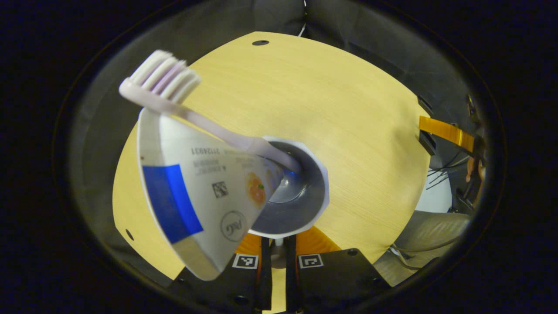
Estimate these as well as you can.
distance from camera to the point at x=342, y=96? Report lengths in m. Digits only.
0.203
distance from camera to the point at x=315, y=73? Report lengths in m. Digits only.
0.210
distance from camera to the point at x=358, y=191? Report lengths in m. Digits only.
0.184
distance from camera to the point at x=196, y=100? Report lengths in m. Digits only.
0.210
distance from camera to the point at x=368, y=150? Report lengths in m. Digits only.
0.191
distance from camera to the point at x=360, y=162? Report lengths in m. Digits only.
0.189
